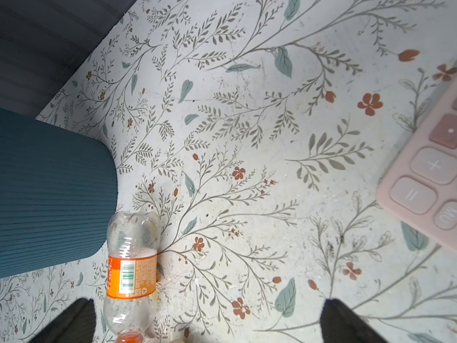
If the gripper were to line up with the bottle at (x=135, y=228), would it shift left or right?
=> left
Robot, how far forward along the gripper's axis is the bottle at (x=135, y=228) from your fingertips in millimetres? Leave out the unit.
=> 168
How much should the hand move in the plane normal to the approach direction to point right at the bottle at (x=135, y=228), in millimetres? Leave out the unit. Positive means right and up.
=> -84, -96
